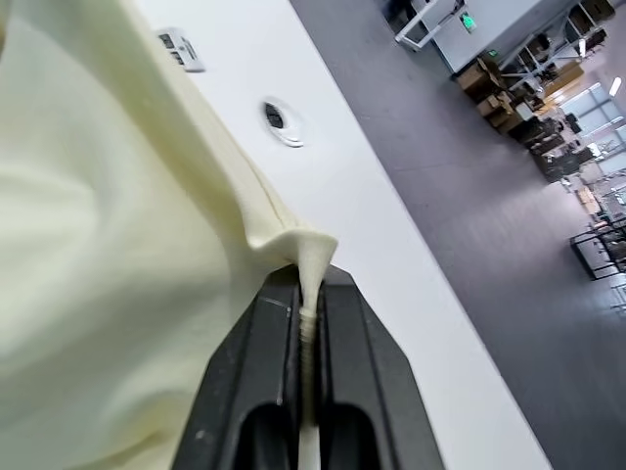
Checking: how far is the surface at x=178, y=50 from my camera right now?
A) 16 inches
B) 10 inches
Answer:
B)
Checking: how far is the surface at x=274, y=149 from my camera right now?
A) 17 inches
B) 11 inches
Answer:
B)
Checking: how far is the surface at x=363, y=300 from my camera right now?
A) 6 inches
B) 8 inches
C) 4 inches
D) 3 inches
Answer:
D)
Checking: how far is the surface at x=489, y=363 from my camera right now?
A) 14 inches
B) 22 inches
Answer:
A)
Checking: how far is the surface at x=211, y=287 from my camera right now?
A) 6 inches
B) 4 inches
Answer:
B)
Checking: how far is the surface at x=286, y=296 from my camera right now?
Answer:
3 inches.
